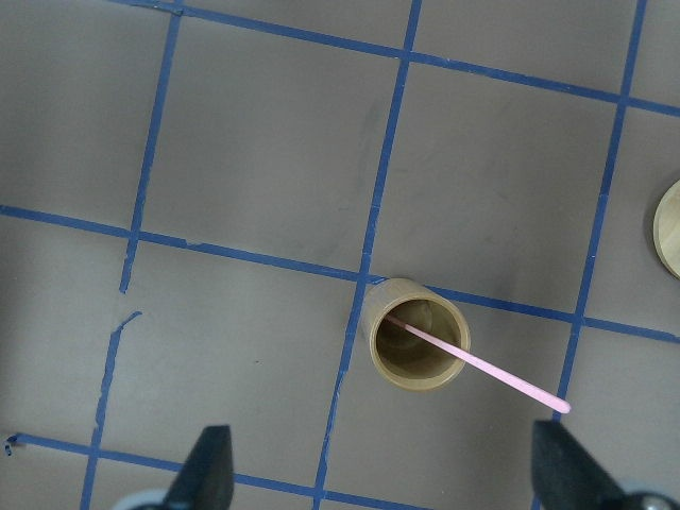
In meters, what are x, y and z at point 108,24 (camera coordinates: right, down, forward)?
(-0.249, -0.238, 0.512)

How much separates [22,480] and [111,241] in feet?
0.918

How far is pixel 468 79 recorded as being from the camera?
0.523 meters

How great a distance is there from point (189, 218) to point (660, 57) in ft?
1.754

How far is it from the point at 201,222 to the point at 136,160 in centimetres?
9.4

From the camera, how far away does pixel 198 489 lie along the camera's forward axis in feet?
0.366

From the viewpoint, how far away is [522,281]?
0.533 metres

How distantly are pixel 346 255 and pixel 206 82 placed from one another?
235 mm

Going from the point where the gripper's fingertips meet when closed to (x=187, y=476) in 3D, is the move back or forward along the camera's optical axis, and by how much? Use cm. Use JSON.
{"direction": "back", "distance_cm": 4.4}

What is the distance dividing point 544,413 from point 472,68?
384mm

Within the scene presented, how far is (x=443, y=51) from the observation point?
52.1 centimetres

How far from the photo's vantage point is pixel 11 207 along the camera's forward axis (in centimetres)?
51.8

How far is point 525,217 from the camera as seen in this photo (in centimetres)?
53.0

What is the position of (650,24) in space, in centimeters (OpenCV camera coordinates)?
(32.8, -24.4, 52.5)

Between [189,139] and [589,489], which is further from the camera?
[189,139]

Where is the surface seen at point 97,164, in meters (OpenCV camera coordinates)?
(-0.263, -0.093, 0.518)

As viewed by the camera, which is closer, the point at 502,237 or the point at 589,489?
the point at 589,489

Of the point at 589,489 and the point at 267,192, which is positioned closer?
the point at 589,489

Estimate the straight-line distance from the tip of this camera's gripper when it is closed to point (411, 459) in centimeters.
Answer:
41.9

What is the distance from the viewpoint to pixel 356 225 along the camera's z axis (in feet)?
1.729

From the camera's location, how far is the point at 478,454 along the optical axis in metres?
0.540

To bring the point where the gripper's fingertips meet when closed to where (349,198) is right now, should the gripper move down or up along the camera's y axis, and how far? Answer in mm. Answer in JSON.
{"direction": "up", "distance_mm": 117}

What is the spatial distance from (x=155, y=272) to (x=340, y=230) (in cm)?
20.2

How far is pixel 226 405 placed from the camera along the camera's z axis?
0.531 m

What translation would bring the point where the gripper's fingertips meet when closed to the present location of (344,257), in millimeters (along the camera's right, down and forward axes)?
(-13, -54, 368)
